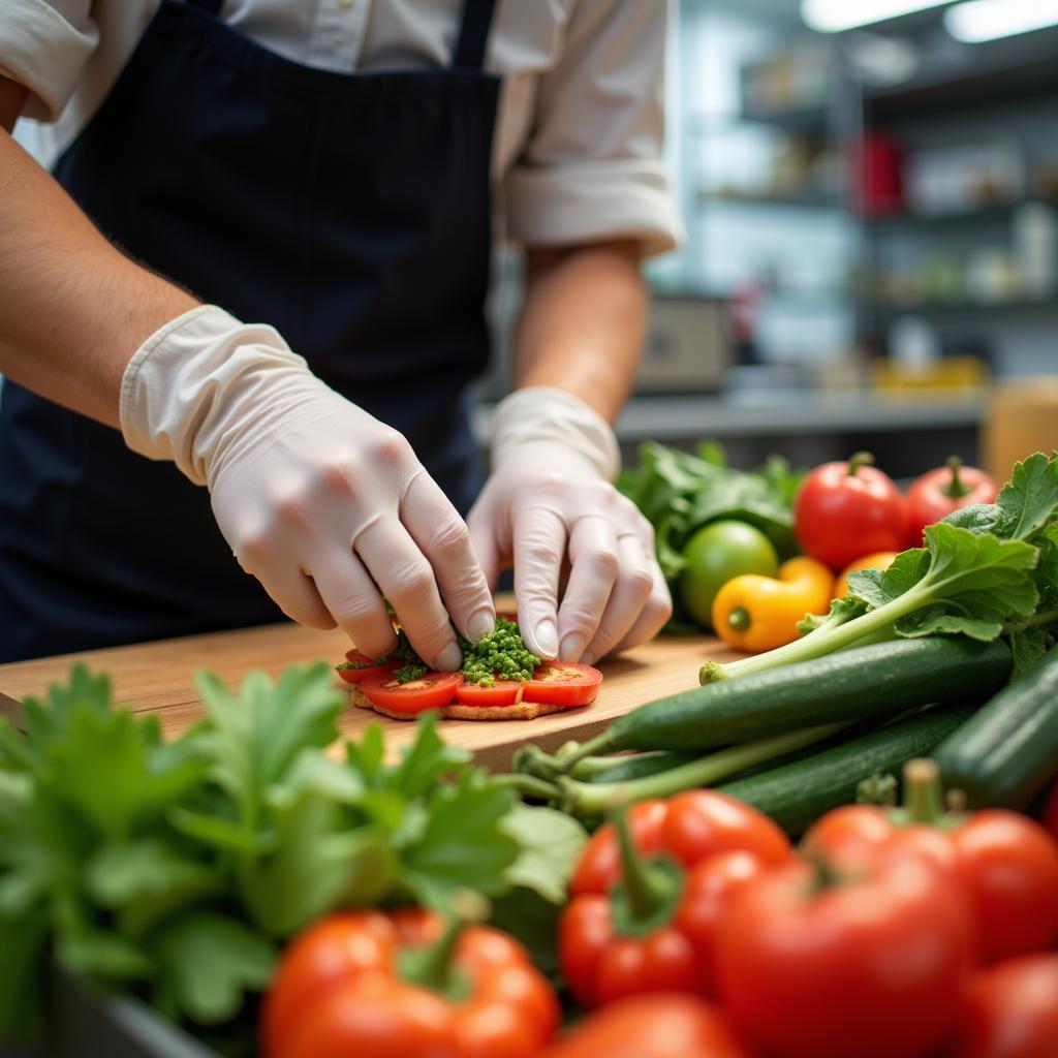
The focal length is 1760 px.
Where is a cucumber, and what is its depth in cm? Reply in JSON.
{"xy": [810, 696], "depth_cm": 69.3}
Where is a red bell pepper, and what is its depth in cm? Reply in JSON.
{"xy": [660, 894], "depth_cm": 58.6}
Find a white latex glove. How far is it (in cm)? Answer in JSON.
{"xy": [308, 487], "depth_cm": 81.6}
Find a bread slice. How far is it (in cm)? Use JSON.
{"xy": [466, 711], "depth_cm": 79.3}
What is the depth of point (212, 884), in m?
0.582
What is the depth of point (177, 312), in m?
0.873
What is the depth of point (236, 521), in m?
0.836
